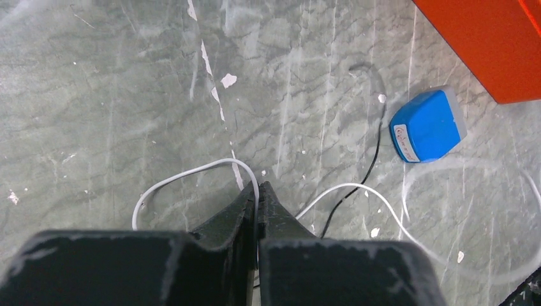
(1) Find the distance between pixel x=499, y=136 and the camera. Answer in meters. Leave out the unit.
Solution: 0.262
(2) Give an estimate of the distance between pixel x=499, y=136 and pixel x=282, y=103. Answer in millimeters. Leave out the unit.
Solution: 237
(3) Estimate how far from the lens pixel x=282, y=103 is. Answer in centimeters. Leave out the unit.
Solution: 16.0
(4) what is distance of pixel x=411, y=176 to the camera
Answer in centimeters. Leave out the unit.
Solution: 20.9
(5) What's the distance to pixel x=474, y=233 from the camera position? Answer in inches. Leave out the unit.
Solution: 9.7
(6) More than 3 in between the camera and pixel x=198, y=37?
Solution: Yep
